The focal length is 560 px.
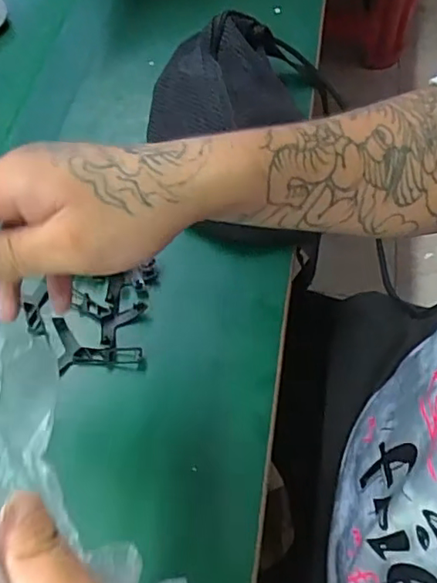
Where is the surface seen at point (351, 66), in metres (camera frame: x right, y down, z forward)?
(0.372, -0.634, 1.600)

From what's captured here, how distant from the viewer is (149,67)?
595 millimetres

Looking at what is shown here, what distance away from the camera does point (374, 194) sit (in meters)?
0.346

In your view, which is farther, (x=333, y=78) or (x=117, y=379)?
(x=333, y=78)

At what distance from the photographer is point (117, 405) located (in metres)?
0.430

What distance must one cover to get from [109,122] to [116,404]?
296 millimetres

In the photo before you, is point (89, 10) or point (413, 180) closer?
point (413, 180)

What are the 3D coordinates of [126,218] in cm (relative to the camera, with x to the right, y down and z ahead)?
(-4.4, -3.4, 26.0)

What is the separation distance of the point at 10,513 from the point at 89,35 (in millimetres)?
566

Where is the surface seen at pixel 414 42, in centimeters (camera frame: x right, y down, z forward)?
(56.1, -71.3, 164.4)

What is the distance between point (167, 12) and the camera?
31.42 inches

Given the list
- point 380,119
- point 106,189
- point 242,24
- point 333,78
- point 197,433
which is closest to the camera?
point 106,189

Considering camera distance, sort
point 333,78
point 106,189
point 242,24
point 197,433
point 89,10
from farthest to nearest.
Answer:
point 333,78 > point 89,10 > point 242,24 > point 197,433 > point 106,189

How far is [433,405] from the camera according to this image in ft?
1.150

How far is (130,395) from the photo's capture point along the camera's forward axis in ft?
1.427

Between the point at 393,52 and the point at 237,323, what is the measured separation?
1.438 m

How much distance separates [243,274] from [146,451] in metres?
0.171

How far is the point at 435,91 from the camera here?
36.9cm

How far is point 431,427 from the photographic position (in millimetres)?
345

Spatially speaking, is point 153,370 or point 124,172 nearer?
point 124,172

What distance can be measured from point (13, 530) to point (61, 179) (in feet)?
0.493

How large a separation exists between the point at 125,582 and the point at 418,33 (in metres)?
1.739

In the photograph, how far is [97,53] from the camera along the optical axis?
0.615 metres
